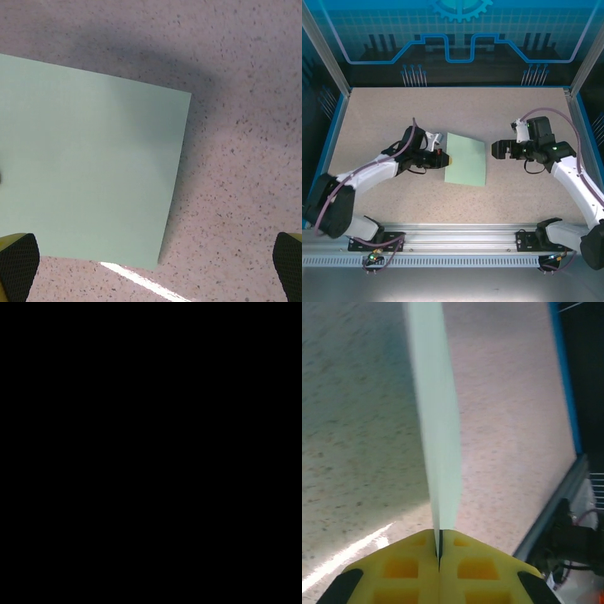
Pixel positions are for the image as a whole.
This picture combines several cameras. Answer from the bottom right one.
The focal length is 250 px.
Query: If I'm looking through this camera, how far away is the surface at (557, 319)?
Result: I'd estimate 24.1 inches.
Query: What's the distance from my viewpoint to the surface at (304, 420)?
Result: 6.3 inches.
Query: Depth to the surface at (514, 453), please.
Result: That's 15.2 inches.
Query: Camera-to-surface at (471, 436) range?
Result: 12.0 inches.
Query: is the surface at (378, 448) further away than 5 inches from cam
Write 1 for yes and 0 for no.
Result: 1
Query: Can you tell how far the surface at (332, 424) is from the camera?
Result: Maybe 6.9 inches.
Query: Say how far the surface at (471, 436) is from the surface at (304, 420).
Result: Close to 7.5 inches.
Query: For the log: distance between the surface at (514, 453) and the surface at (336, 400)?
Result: About 11.0 inches.
